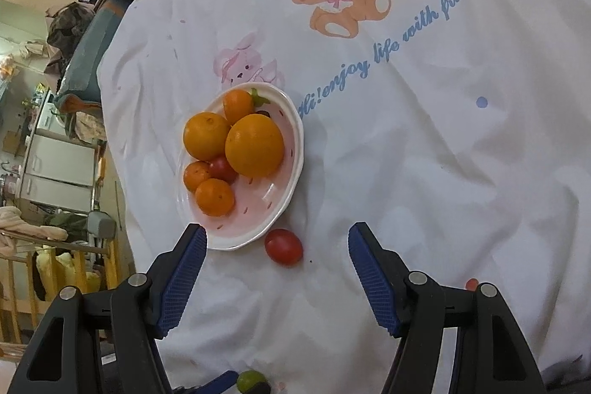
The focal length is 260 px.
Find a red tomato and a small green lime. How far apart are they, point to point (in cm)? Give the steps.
Red tomato: pixel (284, 248), depth ≈ 22.4 cm
Small green lime: pixel (248, 378), depth ≈ 19.1 cm
Offset across the image ≈ 14.2 cm
Depth offset = 22.4 - 19.1 = 3.3 cm
Distance = sqrt(offset across the image^2 + depth offset^2) = sqrt(14.2^2 + 3.3^2) = 14.6 cm
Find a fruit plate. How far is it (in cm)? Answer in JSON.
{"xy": [262, 199], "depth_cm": 27.5}
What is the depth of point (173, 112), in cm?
40.6
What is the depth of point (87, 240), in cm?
179.3
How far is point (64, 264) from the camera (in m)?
1.267
